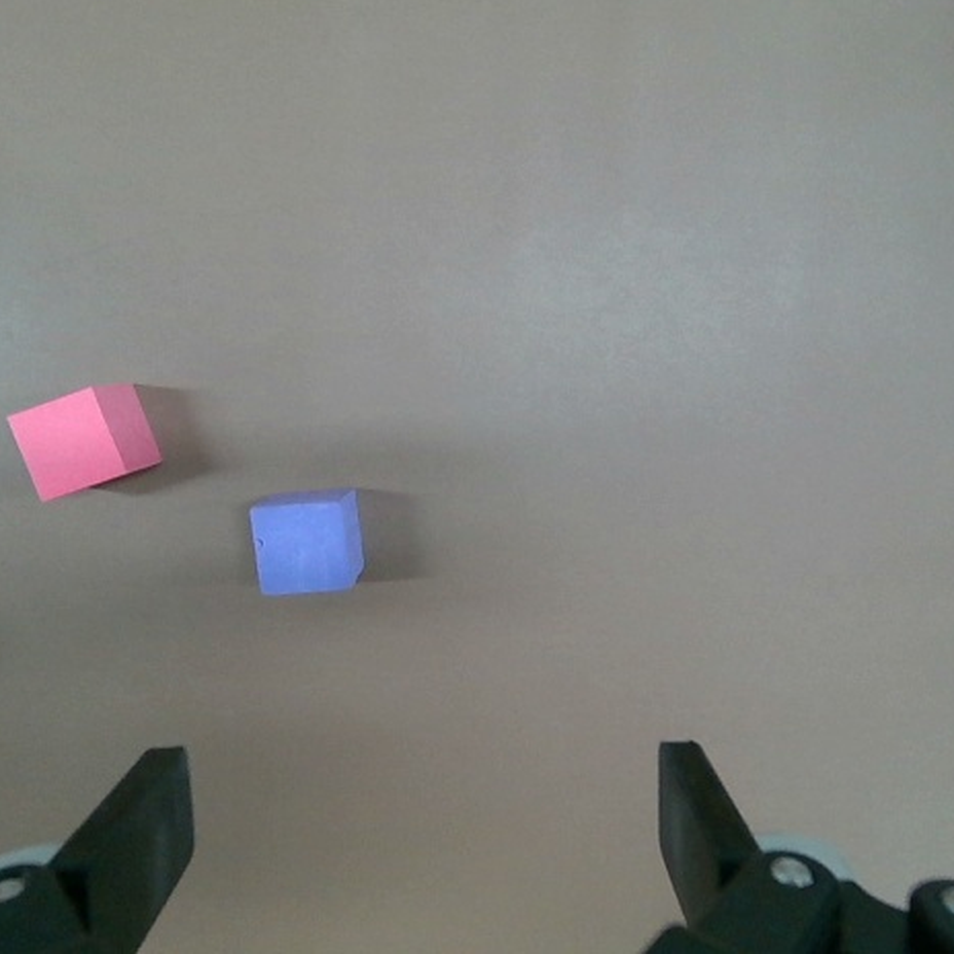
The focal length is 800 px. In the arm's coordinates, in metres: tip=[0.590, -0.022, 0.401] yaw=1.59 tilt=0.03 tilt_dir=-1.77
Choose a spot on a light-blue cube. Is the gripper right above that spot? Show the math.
Light-blue cube: at (307, 531)
Where the gripper would land: (477, 486)
Error right in the picture ≈ -0.106 m
Error up in the picture ≈ -0.019 m
Picture right, in the arm's axes = (cos(yaw), sin(yaw)) = (cos(1.59), sin(1.59)) = (-0.019, 1.000)
Picture up, in the arm's axes = (-sin(yaw), cos(yaw)) = (-1.000, -0.019)
Move = error right × picture right + error up × picture up = -0.106 × (-0.019, 1.000) + (-0.019) × (-1.000, -0.019) = (0.021, -0.106) m
Target = tip + move = (0.590, -0.022) + (0.021, -0.106) = (0.611, -0.128) m
Length of the move = √(0.021² + (-0.106)²) = 0.108 m
Lined up (within 0.02 m)? 0.108 ≥ 0.02, so no
